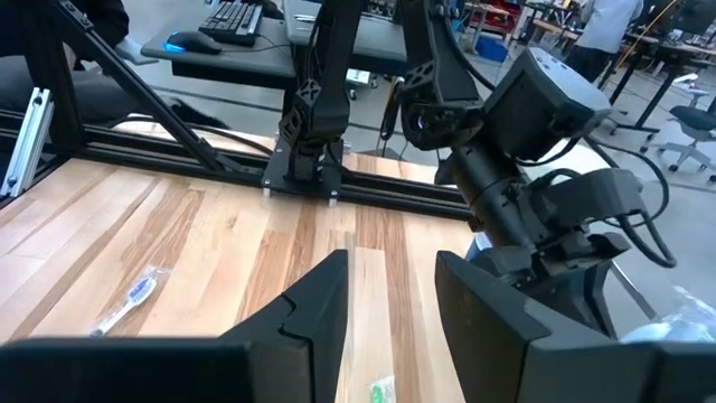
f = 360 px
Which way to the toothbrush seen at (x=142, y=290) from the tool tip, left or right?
left

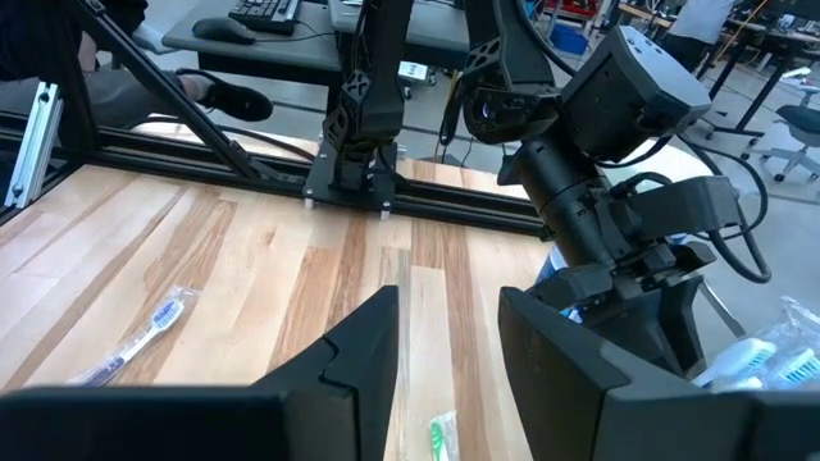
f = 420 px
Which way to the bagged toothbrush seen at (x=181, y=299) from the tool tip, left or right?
left

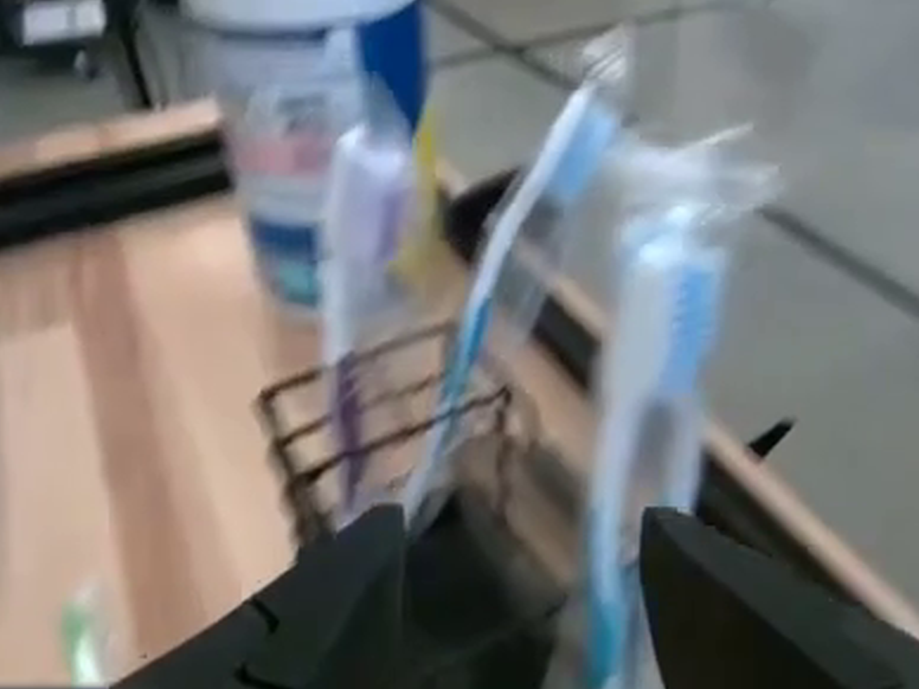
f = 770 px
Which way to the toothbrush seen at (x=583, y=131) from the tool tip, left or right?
right

